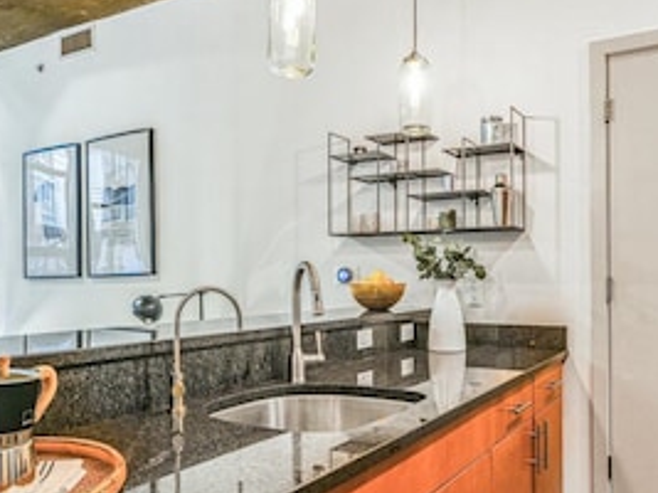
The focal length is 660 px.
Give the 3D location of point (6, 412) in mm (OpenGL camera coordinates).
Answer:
(-440, -229, -900)

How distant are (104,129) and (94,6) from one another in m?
0.79

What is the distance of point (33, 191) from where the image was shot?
4957 mm

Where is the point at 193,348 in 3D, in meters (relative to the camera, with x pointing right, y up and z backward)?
(-0.36, -0.28, -1.79)

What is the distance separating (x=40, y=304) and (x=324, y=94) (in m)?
2.79

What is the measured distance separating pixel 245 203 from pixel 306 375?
6.09 feet

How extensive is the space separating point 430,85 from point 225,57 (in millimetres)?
1400

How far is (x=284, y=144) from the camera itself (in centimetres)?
367

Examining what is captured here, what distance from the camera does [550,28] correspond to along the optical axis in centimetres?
288

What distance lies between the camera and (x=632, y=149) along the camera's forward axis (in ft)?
8.80

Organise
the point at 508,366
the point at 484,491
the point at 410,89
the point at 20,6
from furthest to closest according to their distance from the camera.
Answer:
the point at 20,6 > the point at 410,89 > the point at 508,366 > the point at 484,491

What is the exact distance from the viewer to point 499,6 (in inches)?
119

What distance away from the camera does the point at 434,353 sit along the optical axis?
106 inches

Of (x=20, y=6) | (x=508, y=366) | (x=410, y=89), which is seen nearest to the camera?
(x=508, y=366)

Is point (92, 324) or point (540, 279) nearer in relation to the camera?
point (540, 279)

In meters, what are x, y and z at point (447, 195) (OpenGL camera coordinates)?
(0.54, 0.22, -3.02)

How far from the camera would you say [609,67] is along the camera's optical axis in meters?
2.74

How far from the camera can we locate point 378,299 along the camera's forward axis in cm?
291

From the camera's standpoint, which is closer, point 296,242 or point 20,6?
point 296,242

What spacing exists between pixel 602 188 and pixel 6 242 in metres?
4.38

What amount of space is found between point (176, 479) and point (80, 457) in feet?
0.63

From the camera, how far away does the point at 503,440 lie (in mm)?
2001

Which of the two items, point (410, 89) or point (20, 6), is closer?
point (410, 89)
